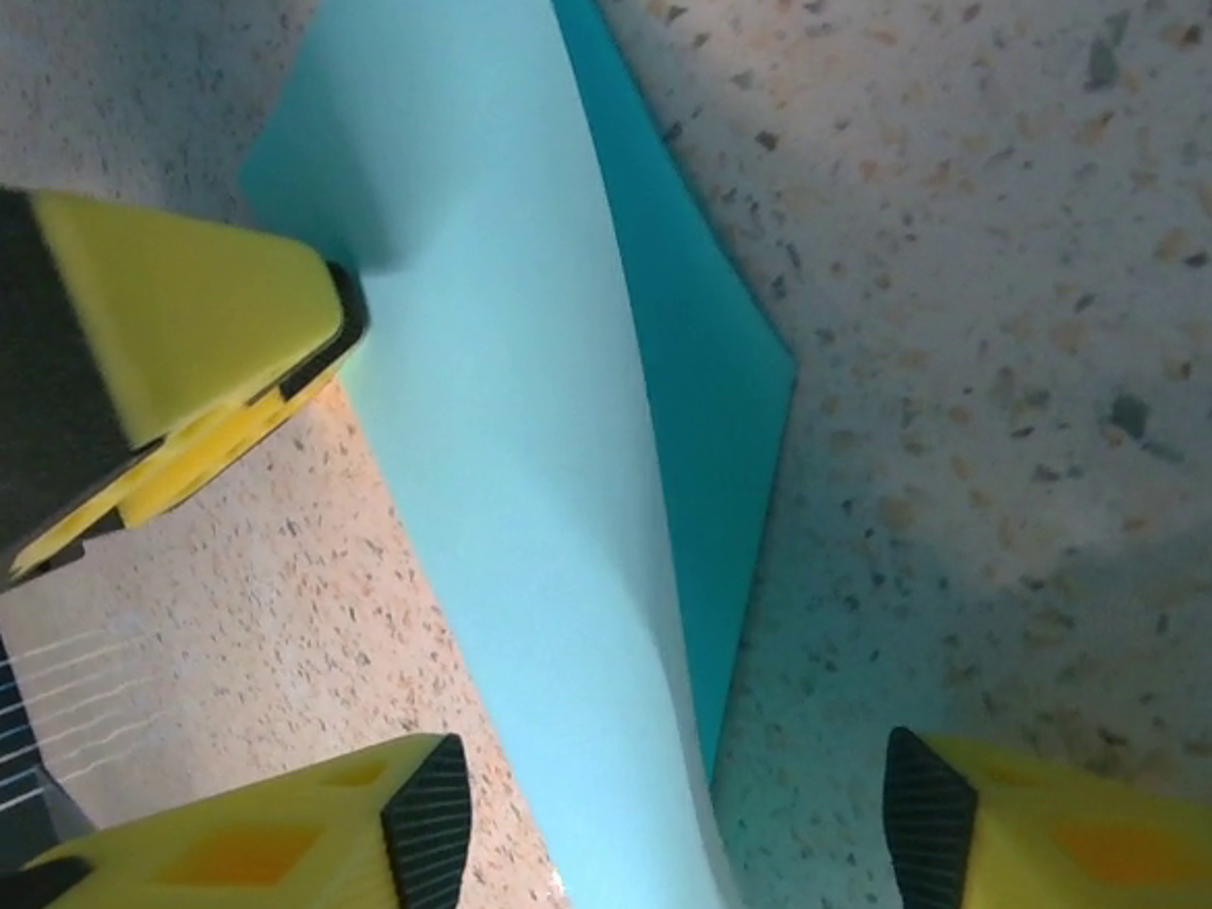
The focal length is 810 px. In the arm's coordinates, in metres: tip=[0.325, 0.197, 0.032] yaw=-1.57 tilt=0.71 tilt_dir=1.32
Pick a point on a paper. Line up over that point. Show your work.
Paper: at (425, 148)
Where the gripper would land: (792, 682)
Gap right in the image ≈ -0.071 m
Gap up in the image ≈ 0.073 m
Image right, in the arm's axes = (cos(yaw), sin(yaw)) = (cos(-1.57), sin(-1.57)) = (0.001, -1.000)
Image up, in the arm's axes = (-sin(yaw), cos(yaw)) = (1.000, 0.001)
Move = gap right × image right + gap up × image up = -0.071 × (0.001, -1.000) + 0.073 × (1.000, 0.001) = (0.073, 0.071) m
Goal = tip + move = (0.325, 0.197) + (0.073, 0.071) = (0.398, 0.268) m
Distance to move = √(0.073² + 0.071²) = 0.102 m
Lined up before the move (within 0.02 m)? 0.102 ≥ 0.02, so no
